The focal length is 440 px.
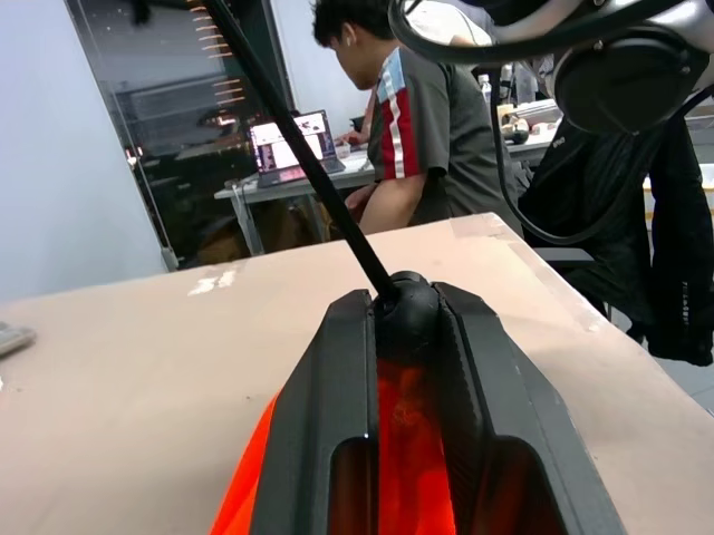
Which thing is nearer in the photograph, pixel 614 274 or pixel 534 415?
pixel 534 415

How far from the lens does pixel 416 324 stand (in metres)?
0.087

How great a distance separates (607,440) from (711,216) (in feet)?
2.550

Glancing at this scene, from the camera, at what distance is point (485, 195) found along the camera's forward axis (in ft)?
3.018

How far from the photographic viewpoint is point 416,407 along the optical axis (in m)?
0.089

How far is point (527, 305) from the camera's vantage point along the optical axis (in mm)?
365

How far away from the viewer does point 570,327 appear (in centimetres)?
32.6

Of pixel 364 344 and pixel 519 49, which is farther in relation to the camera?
pixel 519 49

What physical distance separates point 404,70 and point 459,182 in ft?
0.828

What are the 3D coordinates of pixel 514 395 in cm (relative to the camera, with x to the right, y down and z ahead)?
(2.3, 1.8, 6.4)

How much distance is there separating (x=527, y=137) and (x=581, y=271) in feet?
1.813

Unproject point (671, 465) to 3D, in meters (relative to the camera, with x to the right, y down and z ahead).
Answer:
(0.148, 0.092, 0.204)

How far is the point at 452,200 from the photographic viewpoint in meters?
0.928

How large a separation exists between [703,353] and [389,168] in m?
0.685

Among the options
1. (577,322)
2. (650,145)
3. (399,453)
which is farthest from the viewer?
(650,145)

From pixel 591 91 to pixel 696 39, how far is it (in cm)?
4.3

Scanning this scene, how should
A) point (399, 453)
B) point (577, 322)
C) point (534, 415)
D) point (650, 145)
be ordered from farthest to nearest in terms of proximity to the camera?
point (650, 145), point (577, 322), point (399, 453), point (534, 415)

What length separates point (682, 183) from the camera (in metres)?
0.774

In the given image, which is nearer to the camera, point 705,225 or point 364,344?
point 364,344

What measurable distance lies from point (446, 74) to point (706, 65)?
77.1 centimetres

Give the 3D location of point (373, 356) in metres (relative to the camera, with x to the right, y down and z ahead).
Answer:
(0.003, 0.014, 0.071)

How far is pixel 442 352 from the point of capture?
0.274 ft

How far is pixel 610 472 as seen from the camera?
20.7 centimetres
